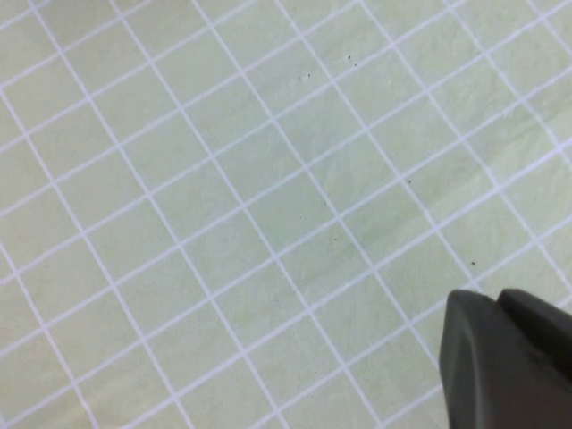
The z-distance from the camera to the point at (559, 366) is 8.2 cm.
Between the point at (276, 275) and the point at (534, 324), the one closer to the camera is the point at (534, 324).
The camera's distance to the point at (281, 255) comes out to 35.5 cm.
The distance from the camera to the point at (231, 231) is 36.1 cm.
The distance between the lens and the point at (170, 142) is 37.6 cm.
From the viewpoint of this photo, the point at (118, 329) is 35.2 cm away.
